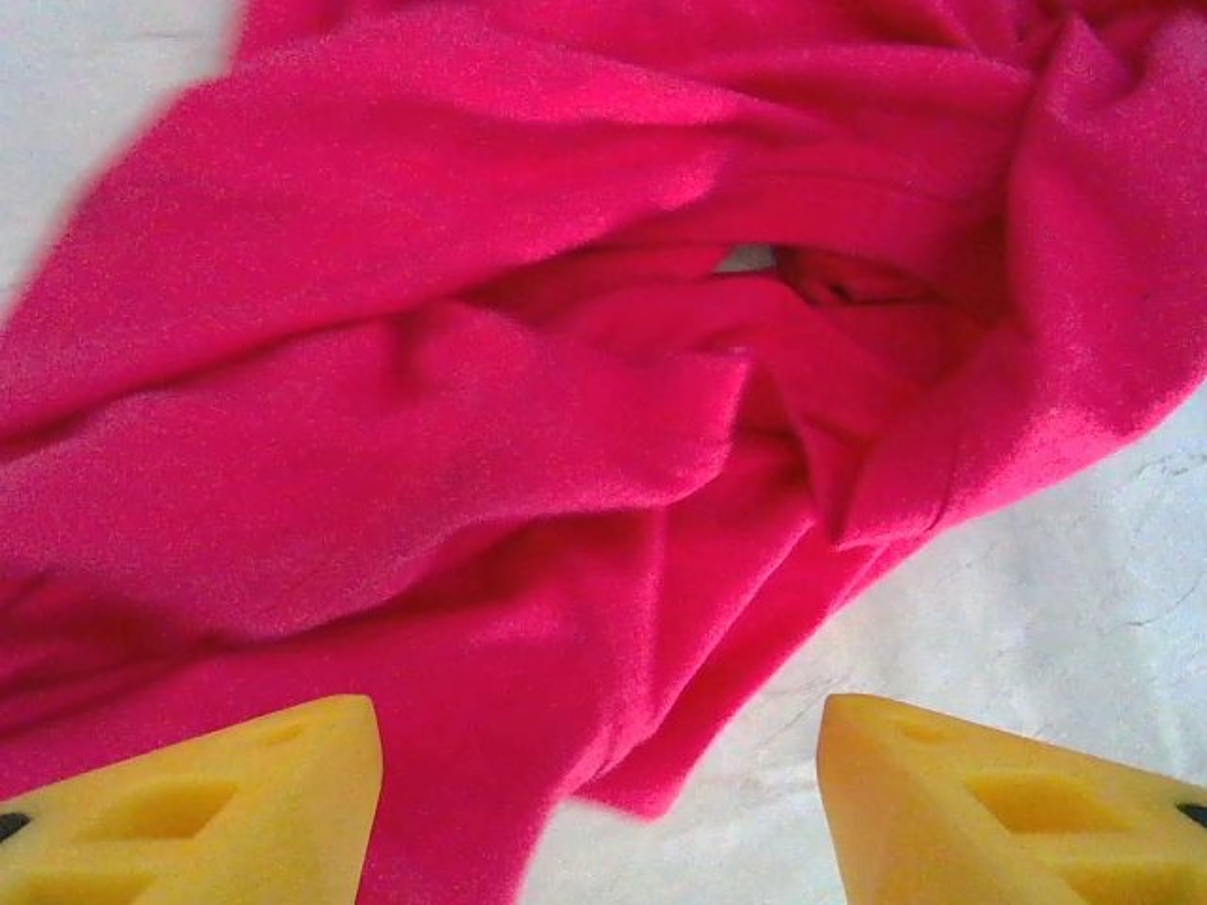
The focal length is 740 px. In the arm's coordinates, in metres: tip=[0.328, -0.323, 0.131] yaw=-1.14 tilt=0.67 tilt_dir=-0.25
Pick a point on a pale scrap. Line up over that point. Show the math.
Pale scrap: pixel (749, 261)
Where the gripper would land: (454, 644)
Error right in the image: about 0.096 m
Error up in the image: about 0.099 m
Image right, in the arm's axes = (cos(yaw), sin(yaw)) = (cos(-1.14), sin(-1.14)) = (0.418, -0.909)
Image up, in the arm's axes = (-sin(yaw), cos(yaw)) = (0.909, 0.418)
Move = error right * image right + error up * image up = 0.096 * (0.418, -0.909) + 0.099 * (0.909, 0.418) = (0.130, -0.046) m
Goal = tip + move = (0.328, -0.323) + (0.130, -0.046) = (0.458, -0.369) m
Distance to move = sqrt(0.130^2 + (-0.046)^2) = 0.138 m
Lined up already (within 0.02 m)? 0.138 >= 0.02, so no
